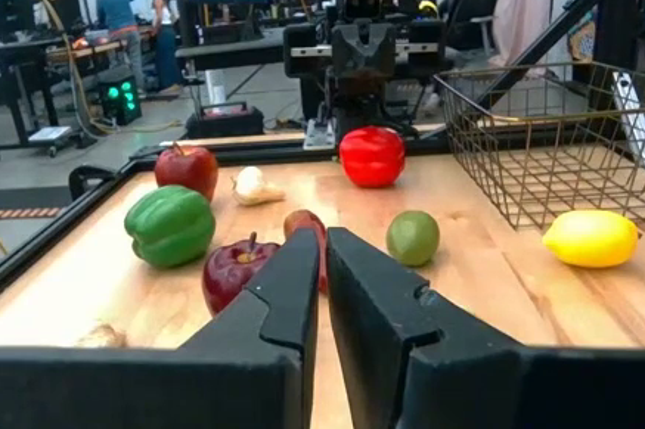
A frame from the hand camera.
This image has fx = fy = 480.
In standard pixel coordinates, does the small green fruit at pixel (411, 233) have a larger x-coordinate than the yellow lemon?
No.
In a 1x2 grid whose cells are indexed by decreasing x, which cell contains the yellow lemon, column 0 or column 1?
Column 0.
